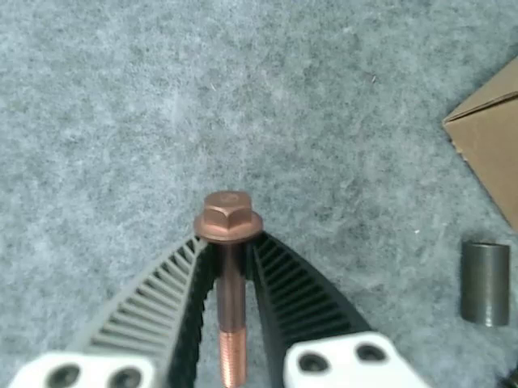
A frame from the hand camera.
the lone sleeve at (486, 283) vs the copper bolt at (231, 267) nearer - the copper bolt
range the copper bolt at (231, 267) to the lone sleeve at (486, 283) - 0.12 m
